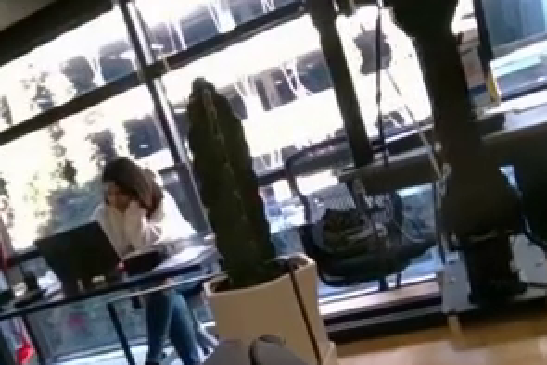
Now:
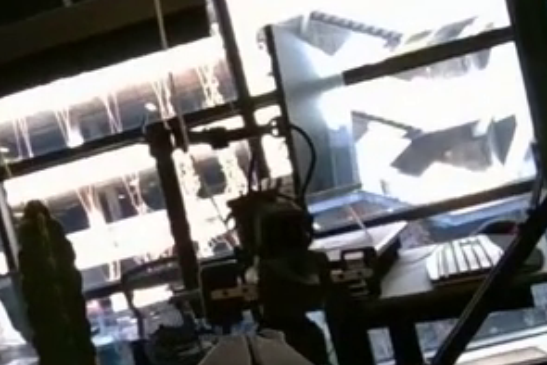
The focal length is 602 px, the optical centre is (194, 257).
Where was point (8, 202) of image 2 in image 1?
[168, 98]
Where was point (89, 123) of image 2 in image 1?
[240, 6]
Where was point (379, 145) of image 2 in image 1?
out of view
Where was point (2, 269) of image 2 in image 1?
[169, 163]
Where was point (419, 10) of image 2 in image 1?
out of view
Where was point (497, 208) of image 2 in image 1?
out of view
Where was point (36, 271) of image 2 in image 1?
[205, 148]
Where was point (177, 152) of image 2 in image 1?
[340, 20]
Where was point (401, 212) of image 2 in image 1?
out of view
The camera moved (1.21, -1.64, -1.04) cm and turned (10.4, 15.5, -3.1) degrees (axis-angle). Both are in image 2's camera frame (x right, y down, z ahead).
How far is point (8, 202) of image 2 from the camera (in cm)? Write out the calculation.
Same point in image 1: (168, 98)
Lens distortion: small
Without the rotation = (168, 98) rotated by (-10.4, -15.5, 3.1) degrees = (8, 201)
Shift in y = 201 - 202 = -1 px, too small to triangulate
Depth by eye ≈ 339.5 cm
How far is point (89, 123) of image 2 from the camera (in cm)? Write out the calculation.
Same point in image 1: (240, 6)
Lens distortion: small
Without the rotation = (240, 6) rotated by (-10.4, -15.5, 3.1) degrees = (87, 123)
Shift in x = 87 - 89 = -2 px, too small to triangulate
Depth by eye ≈ 334.2 cm
